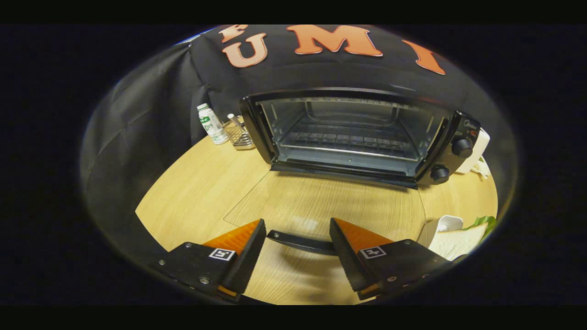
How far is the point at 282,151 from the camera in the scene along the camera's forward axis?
31.6 centimetres

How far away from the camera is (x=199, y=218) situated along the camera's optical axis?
0.914ft

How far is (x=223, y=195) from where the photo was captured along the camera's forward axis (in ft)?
1.06

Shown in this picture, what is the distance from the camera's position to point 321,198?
272 mm

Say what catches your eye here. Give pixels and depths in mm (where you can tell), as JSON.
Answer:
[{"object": "small white bottle", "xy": [212, 123], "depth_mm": 459}, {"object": "wire rack", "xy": [238, 134]}, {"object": "wooden table", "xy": [197, 183], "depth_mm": 377}]

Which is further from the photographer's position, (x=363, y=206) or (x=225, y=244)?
(x=363, y=206)

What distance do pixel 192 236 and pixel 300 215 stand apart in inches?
9.84

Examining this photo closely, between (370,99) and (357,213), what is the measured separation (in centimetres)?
20.3

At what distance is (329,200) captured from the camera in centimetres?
26.5

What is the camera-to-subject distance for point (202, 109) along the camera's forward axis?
1.361 feet

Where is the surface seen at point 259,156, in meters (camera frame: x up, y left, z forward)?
(0.047, 0.106, 0.410)

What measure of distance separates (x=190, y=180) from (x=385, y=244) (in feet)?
1.68

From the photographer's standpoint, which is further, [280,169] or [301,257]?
[280,169]

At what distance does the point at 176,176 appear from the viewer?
43.1 centimetres

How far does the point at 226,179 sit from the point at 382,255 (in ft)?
1.24

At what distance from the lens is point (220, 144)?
0.53 m

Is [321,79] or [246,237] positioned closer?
[246,237]

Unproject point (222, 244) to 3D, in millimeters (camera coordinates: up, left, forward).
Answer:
(-64, 56, 91)
